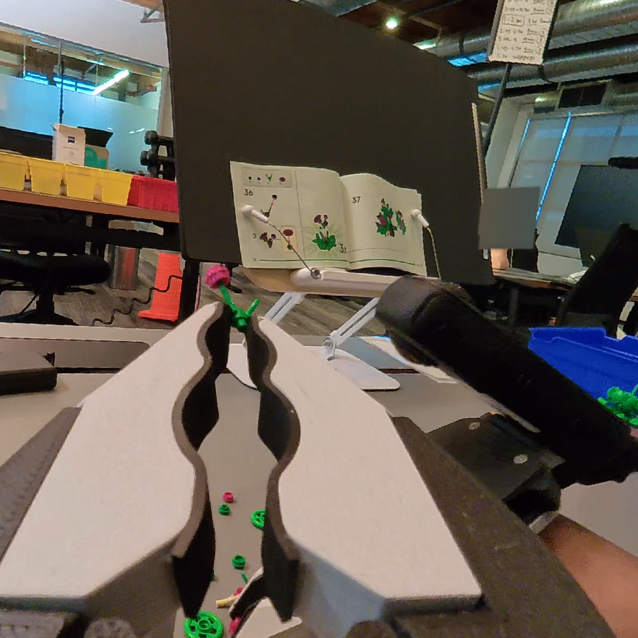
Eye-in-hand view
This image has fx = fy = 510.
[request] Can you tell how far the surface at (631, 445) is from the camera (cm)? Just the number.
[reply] 22
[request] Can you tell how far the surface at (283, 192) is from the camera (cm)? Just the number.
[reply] 52
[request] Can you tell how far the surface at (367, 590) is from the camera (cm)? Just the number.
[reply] 6
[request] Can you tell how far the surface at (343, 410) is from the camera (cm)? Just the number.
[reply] 10
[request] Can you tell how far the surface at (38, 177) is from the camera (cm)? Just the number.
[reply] 153
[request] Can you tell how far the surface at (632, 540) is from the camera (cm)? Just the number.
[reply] 42
